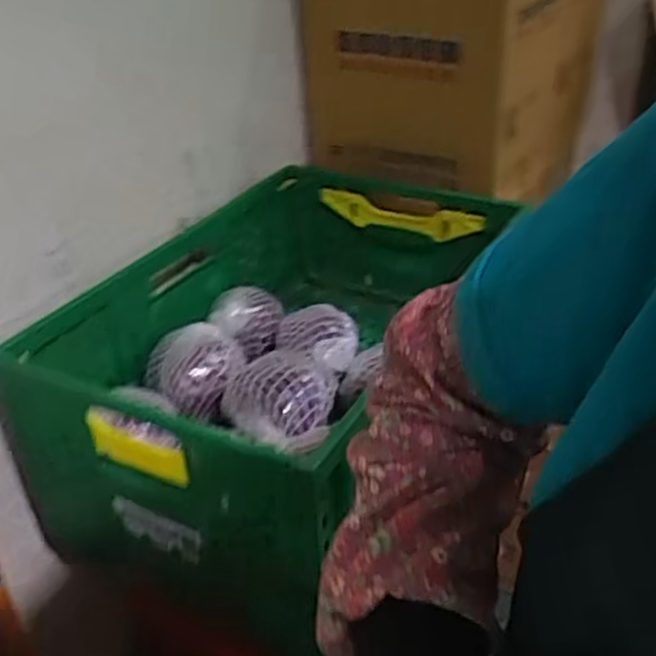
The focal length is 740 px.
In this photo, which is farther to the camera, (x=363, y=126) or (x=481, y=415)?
(x=363, y=126)

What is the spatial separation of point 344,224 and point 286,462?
0.66 m

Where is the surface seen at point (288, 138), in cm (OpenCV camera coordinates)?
(-7.6, -36.7, 145.3)

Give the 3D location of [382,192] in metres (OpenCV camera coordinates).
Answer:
(0.079, -0.196, 1.083)

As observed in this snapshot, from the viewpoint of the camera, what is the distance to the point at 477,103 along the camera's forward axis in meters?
1.47

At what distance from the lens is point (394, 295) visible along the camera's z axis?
1.18 metres

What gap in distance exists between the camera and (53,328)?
32.39 inches

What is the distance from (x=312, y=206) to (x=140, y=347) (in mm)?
370

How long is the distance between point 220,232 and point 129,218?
17.0 cm

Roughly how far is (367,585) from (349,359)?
619 mm

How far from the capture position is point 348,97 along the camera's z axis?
4.666ft

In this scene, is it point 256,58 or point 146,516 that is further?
point 256,58

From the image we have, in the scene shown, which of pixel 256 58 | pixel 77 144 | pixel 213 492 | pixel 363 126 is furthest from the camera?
pixel 363 126

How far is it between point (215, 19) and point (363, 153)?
0.28m

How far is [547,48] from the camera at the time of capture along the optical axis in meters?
1.07

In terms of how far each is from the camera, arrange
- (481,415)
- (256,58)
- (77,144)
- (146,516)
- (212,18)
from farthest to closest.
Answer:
(256,58) → (212,18) → (77,144) → (146,516) → (481,415)

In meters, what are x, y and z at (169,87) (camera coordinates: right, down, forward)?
(-0.240, -0.363, 1.135)

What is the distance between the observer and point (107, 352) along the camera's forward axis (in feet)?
2.99

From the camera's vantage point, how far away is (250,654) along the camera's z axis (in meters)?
0.79

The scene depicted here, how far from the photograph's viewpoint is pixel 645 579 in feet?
0.91

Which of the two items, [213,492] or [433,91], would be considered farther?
[433,91]

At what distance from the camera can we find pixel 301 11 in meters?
1.10

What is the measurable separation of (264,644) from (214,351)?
34.4cm
